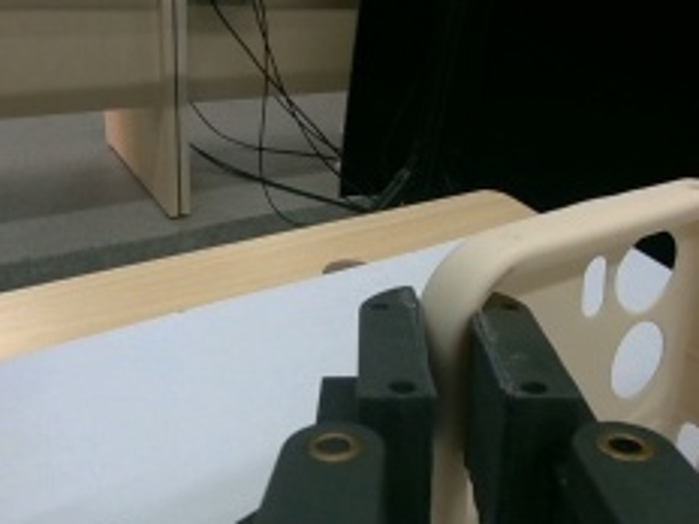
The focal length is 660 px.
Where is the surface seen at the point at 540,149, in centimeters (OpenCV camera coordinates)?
(40.0, -23.5, 135.8)

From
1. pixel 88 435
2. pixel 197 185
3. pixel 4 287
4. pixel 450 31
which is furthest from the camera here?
pixel 197 185

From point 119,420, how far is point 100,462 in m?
0.030

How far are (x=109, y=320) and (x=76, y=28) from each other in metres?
1.270

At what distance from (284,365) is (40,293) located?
19.7cm

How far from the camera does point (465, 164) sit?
156.3cm

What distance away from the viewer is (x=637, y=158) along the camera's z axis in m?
1.165

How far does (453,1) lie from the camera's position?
1.396 meters

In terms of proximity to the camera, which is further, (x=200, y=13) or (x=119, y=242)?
(x=119, y=242)

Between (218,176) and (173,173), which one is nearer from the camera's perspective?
(173,173)

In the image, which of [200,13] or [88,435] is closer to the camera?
[88,435]

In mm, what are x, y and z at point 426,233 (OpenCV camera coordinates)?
(73, -26, 616)

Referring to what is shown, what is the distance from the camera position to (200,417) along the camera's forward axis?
1.193ft

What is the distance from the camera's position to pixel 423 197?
1.610m

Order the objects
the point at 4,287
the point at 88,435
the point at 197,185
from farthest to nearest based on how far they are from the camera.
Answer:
the point at 197,185, the point at 4,287, the point at 88,435

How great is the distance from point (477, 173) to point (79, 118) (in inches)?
61.27

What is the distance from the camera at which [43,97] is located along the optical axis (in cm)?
155.5

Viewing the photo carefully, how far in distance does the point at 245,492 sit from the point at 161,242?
1525 mm

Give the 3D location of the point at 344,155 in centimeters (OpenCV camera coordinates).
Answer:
(-0.9, -27.3, 170.0)

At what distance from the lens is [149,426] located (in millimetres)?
354

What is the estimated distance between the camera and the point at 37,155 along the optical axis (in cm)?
212.6

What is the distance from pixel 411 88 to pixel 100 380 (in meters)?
1.305

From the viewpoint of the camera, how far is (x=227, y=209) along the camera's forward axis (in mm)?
1967
